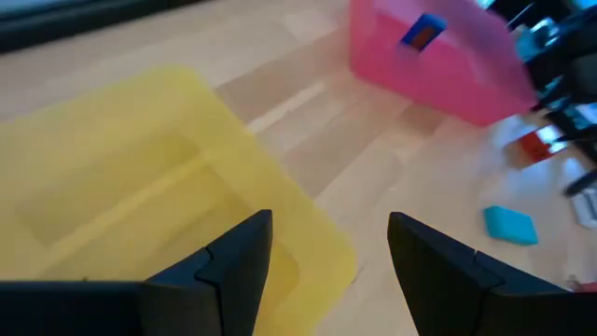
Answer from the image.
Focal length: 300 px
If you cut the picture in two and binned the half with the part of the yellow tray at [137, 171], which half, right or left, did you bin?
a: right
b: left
b
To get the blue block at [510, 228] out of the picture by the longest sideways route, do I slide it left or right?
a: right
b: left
b
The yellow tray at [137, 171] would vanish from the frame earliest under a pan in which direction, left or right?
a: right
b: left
a
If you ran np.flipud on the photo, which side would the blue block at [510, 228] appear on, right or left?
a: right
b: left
a
